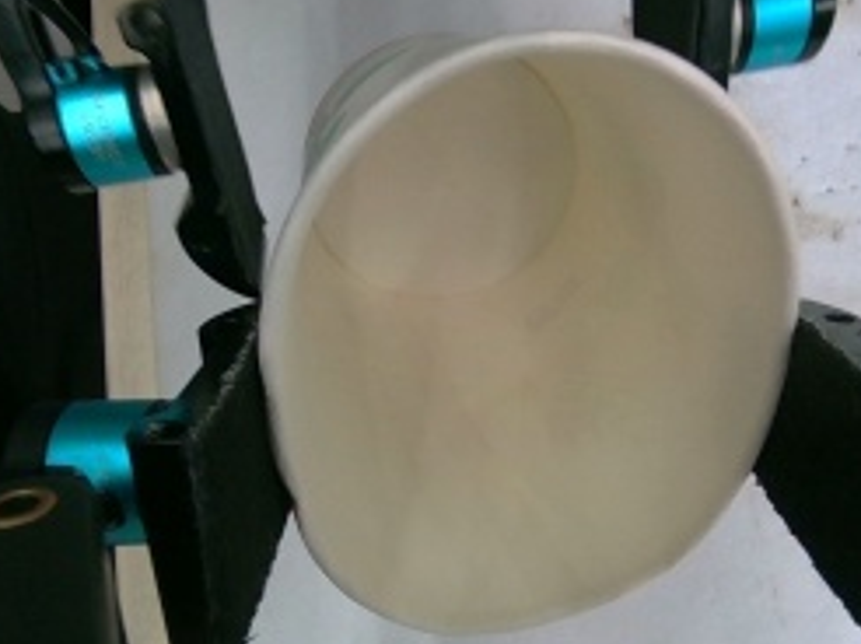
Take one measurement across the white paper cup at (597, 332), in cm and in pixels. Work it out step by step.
Real span ≈ 6.3 cm
Edges: (264, 332), (789, 332)
Span in the image = 789 - 264 = 525 px
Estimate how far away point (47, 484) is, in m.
0.071
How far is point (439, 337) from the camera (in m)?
0.141
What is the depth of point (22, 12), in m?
0.097
